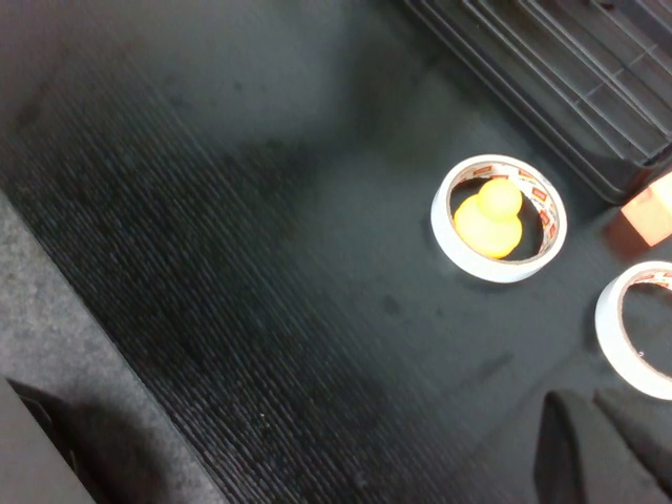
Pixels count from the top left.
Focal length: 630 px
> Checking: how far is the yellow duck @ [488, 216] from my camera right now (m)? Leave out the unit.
0.432
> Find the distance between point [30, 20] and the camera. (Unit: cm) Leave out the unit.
46.2
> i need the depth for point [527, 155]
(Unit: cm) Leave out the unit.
49.6
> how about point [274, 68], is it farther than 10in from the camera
yep
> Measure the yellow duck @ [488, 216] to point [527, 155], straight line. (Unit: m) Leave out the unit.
0.095
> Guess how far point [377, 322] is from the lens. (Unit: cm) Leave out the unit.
41.8
